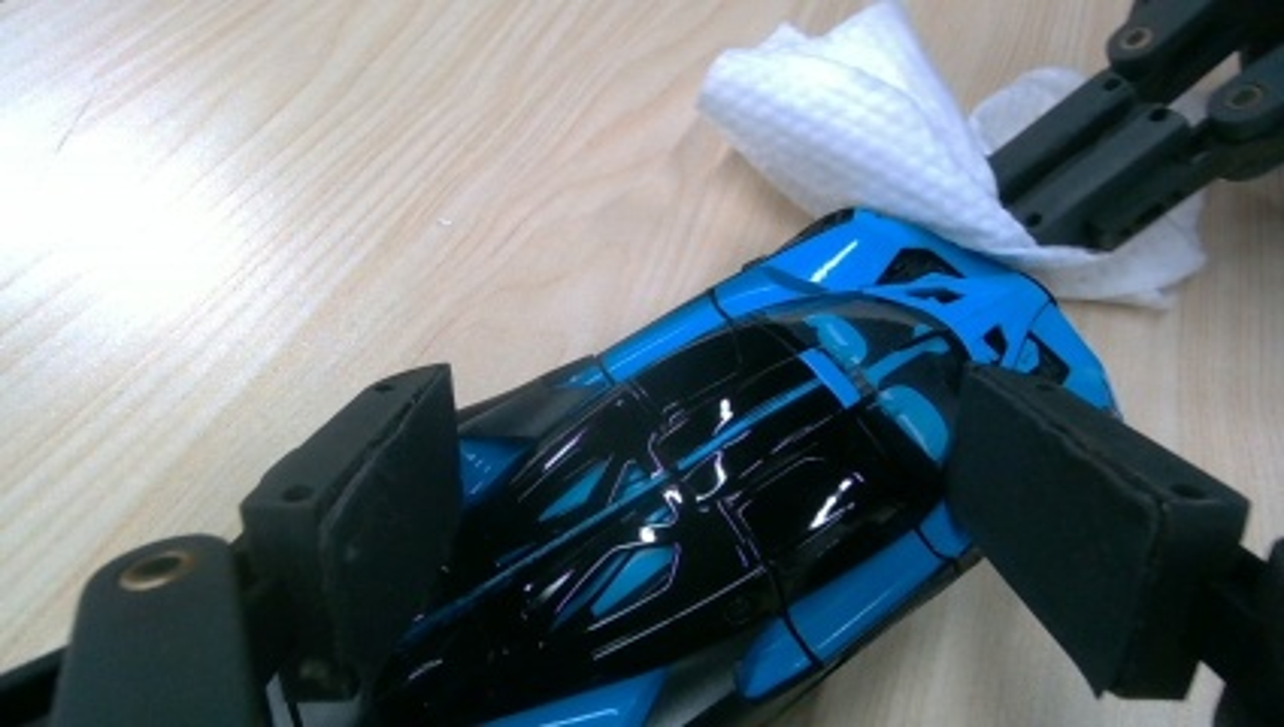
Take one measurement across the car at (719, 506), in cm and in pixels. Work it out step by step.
True size: about 6.0 cm
Edge pixels: (630, 337), (813, 683)
Size in the image = sqrt((813 - 630)^2 + (683 - 337)^2) = 391 px
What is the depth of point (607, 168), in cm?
18.1
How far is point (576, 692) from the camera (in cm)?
8.3
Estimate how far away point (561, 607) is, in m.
0.085
